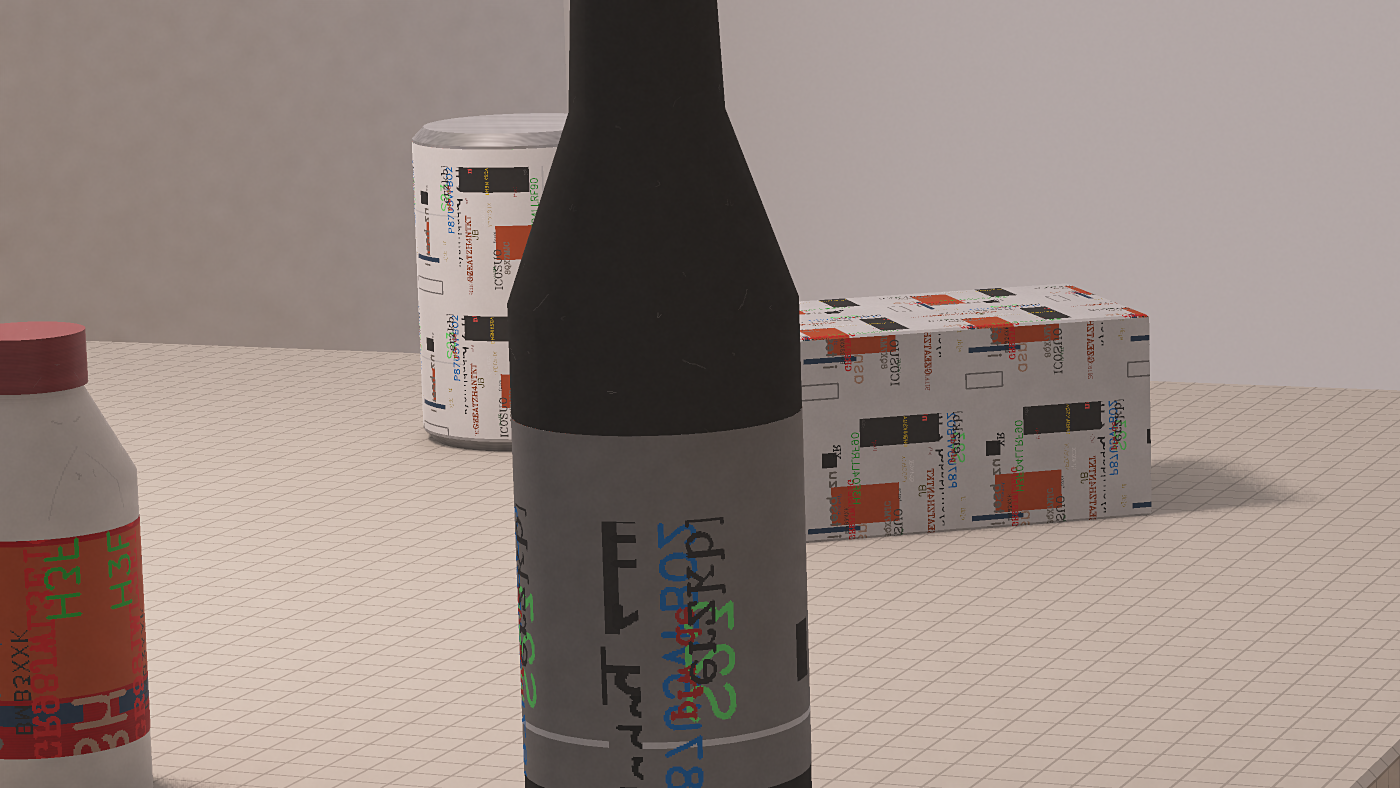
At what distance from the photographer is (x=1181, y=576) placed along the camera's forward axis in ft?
4.18

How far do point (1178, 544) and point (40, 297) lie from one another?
421.2cm

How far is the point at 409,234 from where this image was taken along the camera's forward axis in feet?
19.89

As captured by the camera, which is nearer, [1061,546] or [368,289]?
[1061,546]

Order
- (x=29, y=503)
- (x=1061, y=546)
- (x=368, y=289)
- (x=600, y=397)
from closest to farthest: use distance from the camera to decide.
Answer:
(x=600, y=397) < (x=29, y=503) < (x=1061, y=546) < (x=368, y=289)

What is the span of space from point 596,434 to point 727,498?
0.03 metres

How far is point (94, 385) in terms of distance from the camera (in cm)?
167.7

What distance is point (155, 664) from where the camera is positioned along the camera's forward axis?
1201 mm

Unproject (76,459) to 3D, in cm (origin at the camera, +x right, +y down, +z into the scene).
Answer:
(-14.7, 1.5, 103.5)

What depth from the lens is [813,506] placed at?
52.63 inches

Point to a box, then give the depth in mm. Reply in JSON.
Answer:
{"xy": [973, 411], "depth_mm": 1345}

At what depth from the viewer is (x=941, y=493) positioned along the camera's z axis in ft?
4.42

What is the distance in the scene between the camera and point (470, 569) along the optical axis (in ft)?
4.31

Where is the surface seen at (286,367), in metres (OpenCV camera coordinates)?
(-0.161, -0.010, 1.706)

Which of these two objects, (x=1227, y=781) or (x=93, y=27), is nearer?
(x=1227, y=781)

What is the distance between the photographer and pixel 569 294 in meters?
0.88

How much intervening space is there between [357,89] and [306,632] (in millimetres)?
4743
